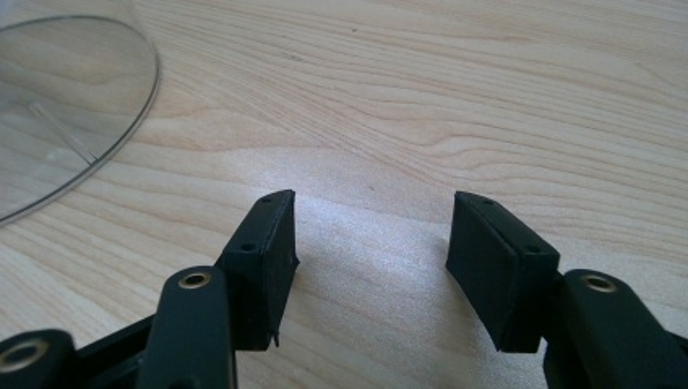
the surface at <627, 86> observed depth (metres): 0.14
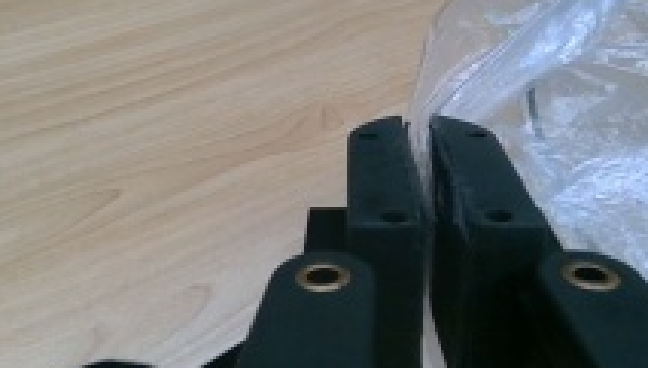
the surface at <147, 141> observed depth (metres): 0.32
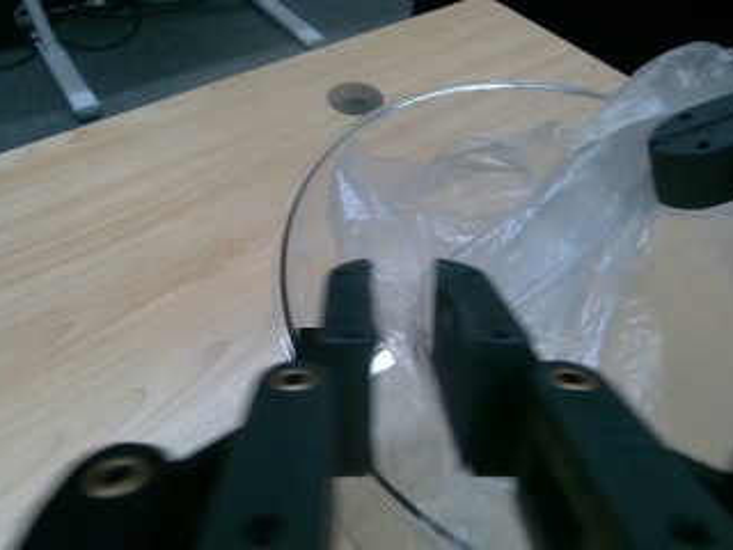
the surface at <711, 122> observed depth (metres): 0.13
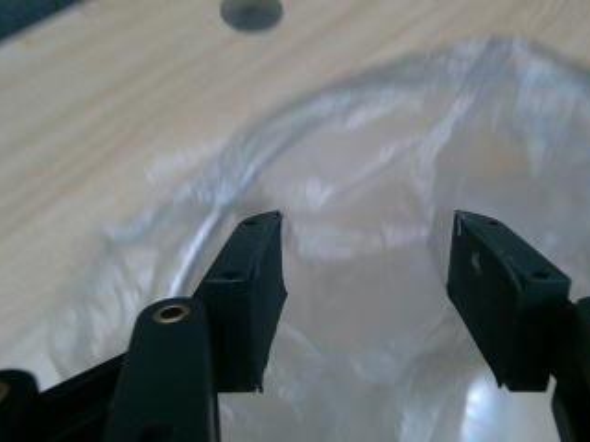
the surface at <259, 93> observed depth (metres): 0.29
